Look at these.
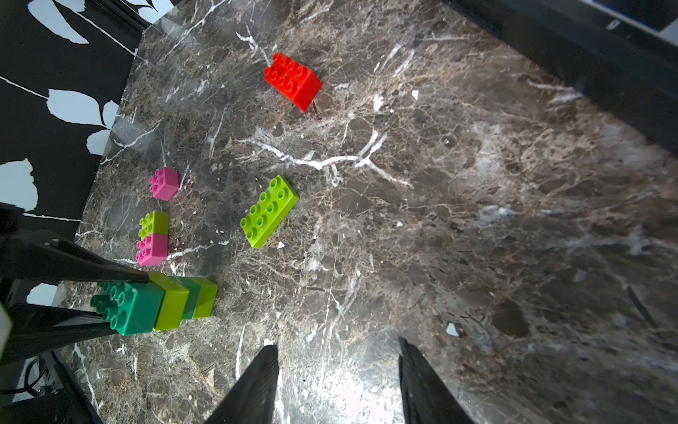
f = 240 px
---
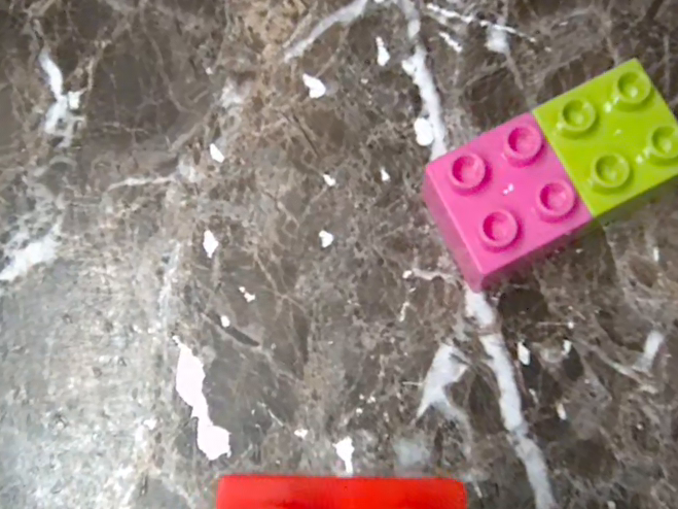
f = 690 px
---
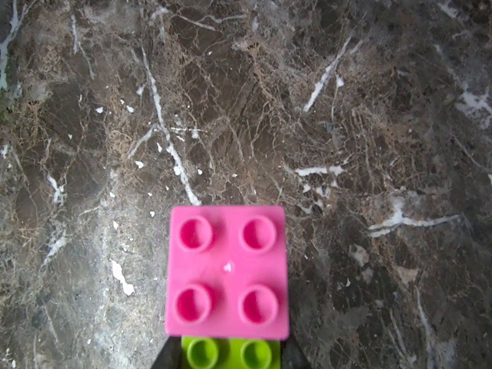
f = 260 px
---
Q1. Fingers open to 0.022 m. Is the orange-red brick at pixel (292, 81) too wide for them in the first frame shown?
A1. yes

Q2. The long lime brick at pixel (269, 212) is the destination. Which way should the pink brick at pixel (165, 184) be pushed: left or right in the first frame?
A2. right

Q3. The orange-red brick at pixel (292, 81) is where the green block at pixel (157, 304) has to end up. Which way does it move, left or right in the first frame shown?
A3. right

